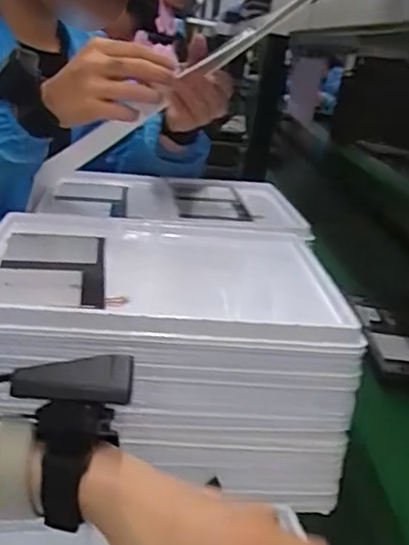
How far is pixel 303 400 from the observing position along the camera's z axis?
51.3cm

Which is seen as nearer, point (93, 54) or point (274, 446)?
point (274, 446)

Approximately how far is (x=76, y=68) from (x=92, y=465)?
1.426 ft

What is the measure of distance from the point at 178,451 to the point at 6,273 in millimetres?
204

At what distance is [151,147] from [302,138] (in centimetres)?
182.2

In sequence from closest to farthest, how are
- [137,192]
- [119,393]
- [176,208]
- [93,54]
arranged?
[119,393] → [93,54] → [176,208] → [137,192]

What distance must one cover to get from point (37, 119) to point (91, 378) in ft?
1.372

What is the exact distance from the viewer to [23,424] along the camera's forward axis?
15.11 inches

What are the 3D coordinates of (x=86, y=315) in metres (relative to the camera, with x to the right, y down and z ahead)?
(-0.088, 0.032, 0.481)

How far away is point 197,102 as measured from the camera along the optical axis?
729 mm

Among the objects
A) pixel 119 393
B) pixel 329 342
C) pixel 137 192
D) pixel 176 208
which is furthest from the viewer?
pixel 137 192

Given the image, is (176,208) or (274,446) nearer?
(274,446)

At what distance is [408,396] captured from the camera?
0.763 metres

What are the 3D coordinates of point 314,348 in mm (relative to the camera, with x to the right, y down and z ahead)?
(84, 58, 498)

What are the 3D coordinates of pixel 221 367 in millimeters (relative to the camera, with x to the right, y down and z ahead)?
(13, 72, 496)

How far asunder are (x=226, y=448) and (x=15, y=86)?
0.435m

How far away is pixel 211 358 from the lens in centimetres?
49.4

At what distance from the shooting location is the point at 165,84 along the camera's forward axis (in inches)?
27.01

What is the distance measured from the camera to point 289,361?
49.9cm

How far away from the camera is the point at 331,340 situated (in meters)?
0.499

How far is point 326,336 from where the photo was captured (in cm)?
49.8

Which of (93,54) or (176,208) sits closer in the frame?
(93,54)

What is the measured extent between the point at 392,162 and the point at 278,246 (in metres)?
1.854
